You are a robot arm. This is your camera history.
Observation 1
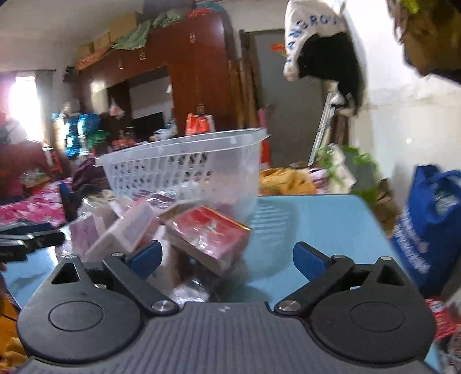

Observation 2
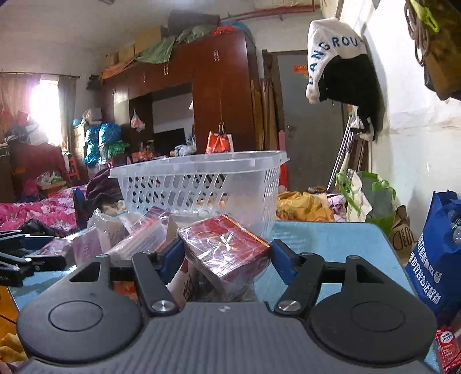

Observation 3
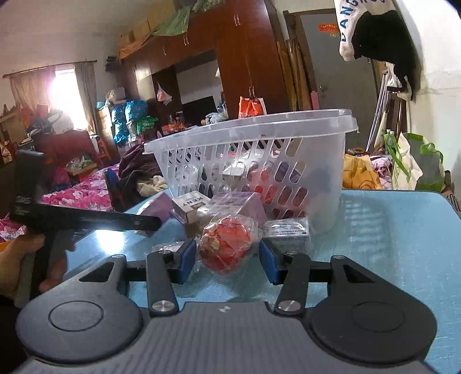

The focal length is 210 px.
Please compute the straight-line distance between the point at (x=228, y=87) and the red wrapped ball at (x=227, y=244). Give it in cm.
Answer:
around 265.2 cm
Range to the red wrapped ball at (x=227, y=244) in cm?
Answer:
around 12.6 cm
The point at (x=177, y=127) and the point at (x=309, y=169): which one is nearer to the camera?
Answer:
the point at (x=309, y=169)
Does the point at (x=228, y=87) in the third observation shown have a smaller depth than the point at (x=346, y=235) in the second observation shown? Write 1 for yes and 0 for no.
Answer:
0
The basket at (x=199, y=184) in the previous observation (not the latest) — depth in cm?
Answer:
around 26.8 cm
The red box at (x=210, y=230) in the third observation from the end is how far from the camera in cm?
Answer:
around 18.0 cm
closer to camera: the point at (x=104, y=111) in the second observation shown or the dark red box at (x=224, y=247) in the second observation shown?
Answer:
the dark red box at (x=224, y=247) in the second observation shown
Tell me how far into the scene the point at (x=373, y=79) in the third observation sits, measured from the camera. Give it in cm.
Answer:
around 184.4 cm
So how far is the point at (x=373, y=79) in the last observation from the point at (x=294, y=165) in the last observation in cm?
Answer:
around 268.7 cm
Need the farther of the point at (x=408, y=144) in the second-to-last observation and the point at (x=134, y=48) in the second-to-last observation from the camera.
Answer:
the point at (x=134, y=48) in the second-to-last observation
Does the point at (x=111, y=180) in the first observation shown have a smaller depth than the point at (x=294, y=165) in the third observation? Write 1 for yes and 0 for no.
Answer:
0
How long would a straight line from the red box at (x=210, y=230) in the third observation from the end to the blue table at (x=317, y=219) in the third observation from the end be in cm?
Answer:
around 19.0 cm
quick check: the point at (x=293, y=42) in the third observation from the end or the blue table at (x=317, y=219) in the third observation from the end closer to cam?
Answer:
the blue table at (x=317, y=219) in the third observation from the end
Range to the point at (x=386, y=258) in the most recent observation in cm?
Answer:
around 15.8 cm
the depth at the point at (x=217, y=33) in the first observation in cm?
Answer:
around 206.6 cm
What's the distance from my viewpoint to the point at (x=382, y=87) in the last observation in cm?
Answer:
around 126.1 cm
